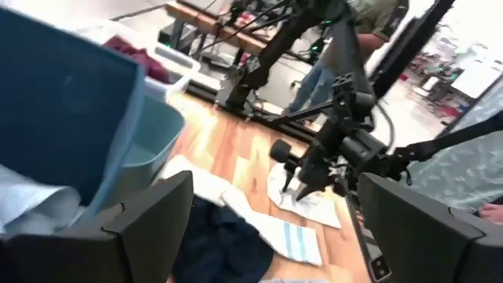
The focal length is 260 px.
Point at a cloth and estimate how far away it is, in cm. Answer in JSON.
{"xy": [156, 71], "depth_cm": 57.1}
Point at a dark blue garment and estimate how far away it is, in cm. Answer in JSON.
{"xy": [224, 255], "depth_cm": 40.5}
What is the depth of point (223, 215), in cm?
43.8
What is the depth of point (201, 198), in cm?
45.4
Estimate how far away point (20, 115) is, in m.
0.287
